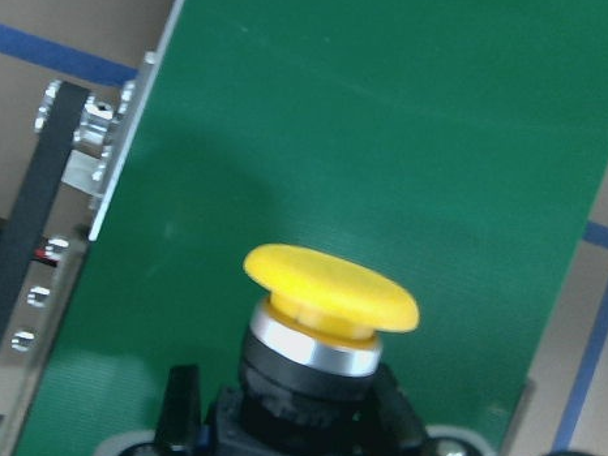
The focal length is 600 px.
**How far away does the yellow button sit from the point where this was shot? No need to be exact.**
5 inches

